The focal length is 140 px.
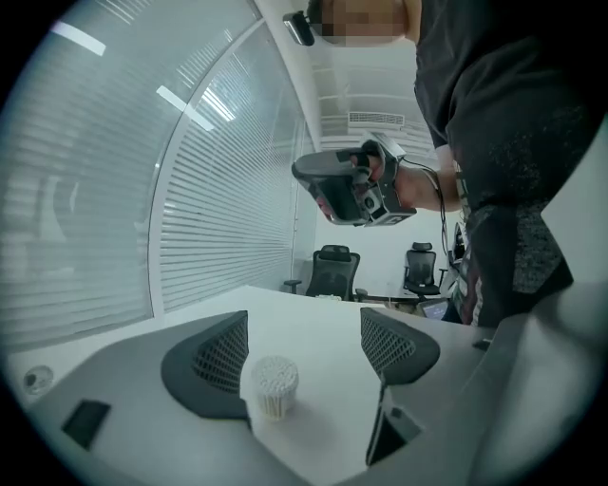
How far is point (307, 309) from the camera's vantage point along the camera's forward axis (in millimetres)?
447

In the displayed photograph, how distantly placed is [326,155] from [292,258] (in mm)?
1167

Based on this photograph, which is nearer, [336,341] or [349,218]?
[349,218]

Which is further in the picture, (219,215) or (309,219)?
(309,219)

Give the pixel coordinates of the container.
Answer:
[272,383]

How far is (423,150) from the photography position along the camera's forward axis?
1.729 metres

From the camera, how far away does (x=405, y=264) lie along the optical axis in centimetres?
227.2

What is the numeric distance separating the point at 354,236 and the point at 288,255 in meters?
1.507

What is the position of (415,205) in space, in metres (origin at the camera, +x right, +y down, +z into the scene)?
(0.171, -0.056, 0.186)

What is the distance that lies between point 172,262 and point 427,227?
317.9 cm

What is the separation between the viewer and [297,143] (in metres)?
1.150

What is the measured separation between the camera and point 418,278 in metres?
2.028

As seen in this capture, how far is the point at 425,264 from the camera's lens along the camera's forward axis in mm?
2031

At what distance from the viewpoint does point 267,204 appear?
2.679 ft

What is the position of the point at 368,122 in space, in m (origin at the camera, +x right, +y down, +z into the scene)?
(0.893, -1.686, 1.588)

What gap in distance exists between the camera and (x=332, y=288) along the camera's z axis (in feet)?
4.950

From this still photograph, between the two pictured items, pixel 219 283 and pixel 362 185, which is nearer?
pixel 362 185

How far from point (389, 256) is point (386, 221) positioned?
2.525 meters
